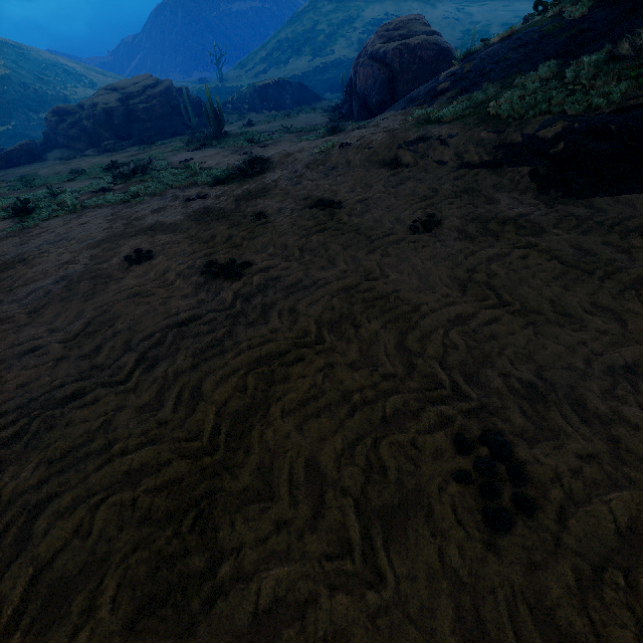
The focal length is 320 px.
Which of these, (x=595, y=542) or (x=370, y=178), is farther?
(x=370, y=178)

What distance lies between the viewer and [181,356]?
3.41 metres

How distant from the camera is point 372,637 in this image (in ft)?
5.01

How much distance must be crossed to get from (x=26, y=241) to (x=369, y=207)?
835 centimetres

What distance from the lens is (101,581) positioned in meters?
1.88

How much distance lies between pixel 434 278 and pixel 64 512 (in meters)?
4.03

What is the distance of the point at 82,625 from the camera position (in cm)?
171

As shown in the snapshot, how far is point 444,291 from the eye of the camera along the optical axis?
3.67 m

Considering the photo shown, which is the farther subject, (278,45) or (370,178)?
(278,45)

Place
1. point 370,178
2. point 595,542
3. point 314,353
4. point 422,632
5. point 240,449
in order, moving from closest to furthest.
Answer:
point 422,632, point 595,542, point 240,449, point 314,353, point 370,178

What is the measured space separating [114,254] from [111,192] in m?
6.47

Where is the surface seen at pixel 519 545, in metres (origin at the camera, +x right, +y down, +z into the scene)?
(1.07, 1.21, 1.74)

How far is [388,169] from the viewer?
7.45 m

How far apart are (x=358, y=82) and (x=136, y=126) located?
20.1 meters

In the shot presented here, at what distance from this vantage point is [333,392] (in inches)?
108

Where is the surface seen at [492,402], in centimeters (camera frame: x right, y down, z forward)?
(131, 62, 246)

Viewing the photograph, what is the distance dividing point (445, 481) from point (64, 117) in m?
41.4

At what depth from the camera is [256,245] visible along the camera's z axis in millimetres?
5547

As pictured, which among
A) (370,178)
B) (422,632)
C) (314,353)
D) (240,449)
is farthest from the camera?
(370,178)

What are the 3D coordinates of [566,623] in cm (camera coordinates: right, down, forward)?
(113, 139, 148)

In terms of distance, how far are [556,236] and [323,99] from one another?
44.7 metres

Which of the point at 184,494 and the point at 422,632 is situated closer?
the point at 422,632

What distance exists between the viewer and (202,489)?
87.4 inches
